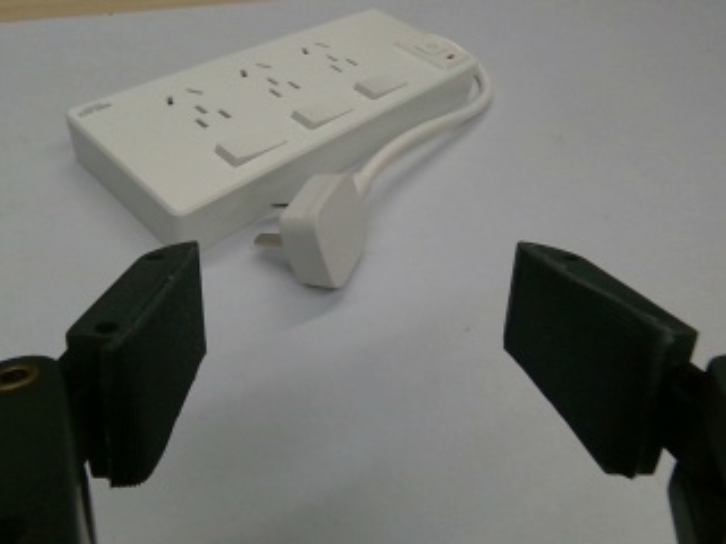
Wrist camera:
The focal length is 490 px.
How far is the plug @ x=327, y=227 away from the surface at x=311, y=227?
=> 0.8 centimetres
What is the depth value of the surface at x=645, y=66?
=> 38.9 centimetres
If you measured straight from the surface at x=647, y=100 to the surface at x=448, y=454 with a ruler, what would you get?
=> 30.8 centimetres
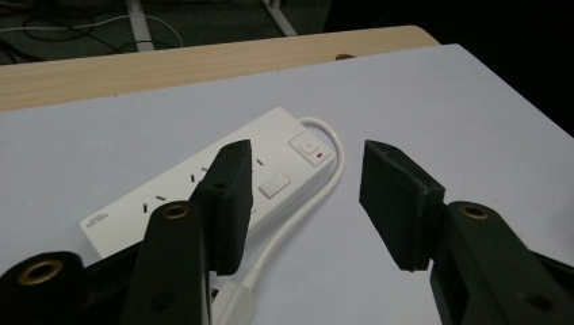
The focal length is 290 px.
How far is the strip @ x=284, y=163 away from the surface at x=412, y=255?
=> 20.2 centimetres
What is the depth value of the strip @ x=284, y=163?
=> 27.8 centimetres
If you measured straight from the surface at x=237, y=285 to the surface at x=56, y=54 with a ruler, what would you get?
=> 167.1 centimetres
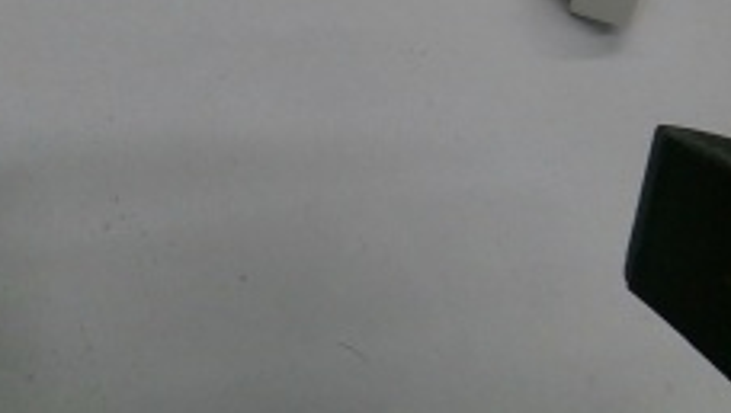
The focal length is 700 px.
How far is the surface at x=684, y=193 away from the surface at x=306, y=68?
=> 8.3 centimetres
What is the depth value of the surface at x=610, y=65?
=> 19.3 centimetres
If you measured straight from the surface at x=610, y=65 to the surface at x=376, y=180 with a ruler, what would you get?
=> 8.6 centimetres
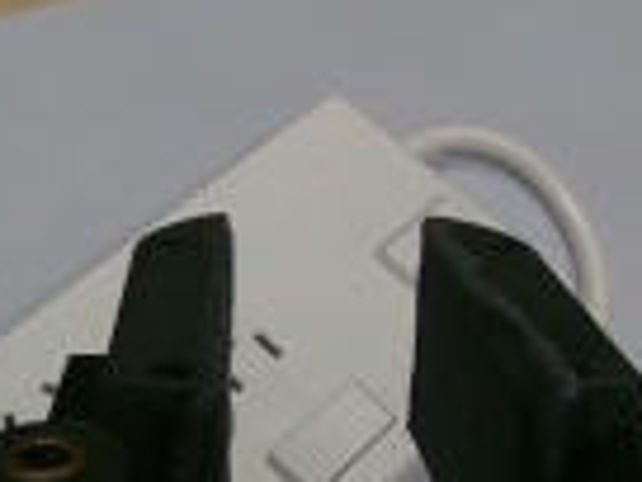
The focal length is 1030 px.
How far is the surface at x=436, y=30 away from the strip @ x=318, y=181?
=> 9.5 centimetres
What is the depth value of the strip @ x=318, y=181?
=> 26.7 centimetres
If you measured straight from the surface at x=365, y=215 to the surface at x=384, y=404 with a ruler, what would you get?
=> 5.2 centimetres
